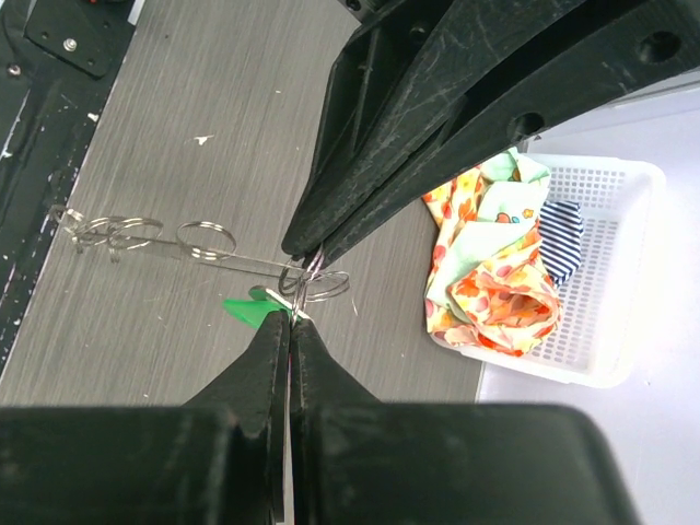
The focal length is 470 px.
Input: Identify whichever of the spot at x=404, y=117 and the spot at x=505, y=219 lies farther from the camera.
A) the spot at x=505, y=219 B) the spot at x=404, y=117
Output: A
Input: So how far is the spot at x=272, y=171 from the spot at x=505, y=219?
A) 9.9 cm B) 39.7 cm C) 19.8 cm
Output: B
Input: Tell me: the spot at x=353, y=303 or the spot at x=20, y=374, which is nearer the camera?
A) the spot at x=353, y=303 B) the spot at x=20, y=374
Output: B
